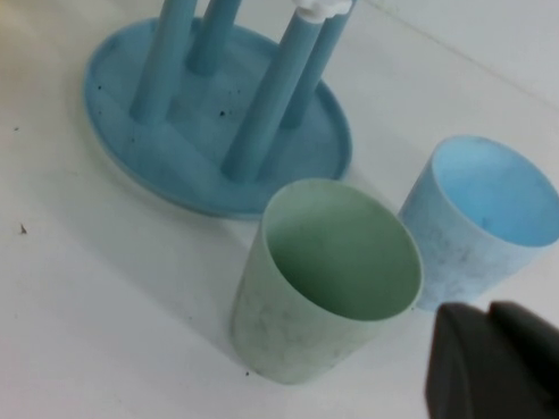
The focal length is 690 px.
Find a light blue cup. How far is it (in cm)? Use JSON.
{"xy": [482, 212], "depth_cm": 41.9}
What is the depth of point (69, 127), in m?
0.428
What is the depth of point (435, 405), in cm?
11.5
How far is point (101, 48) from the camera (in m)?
0.474
